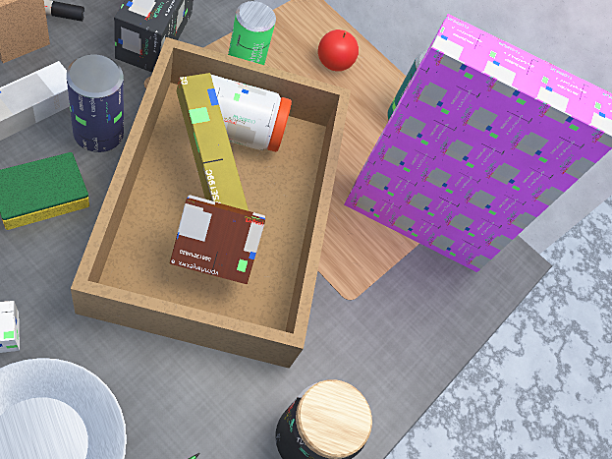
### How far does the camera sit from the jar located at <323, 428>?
~67.7 centimetres

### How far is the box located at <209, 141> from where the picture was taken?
~81.8 centimetres

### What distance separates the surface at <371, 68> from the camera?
~107.1 centimetres

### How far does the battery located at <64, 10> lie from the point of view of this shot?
~96.6 centimetres

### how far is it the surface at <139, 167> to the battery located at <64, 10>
~27.6 centimetres

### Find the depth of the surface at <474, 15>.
~118.5 centimetres

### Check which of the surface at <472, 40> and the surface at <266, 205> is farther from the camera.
The surface at <266, 205>

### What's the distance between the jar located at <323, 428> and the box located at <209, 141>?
~36.1 centimetres

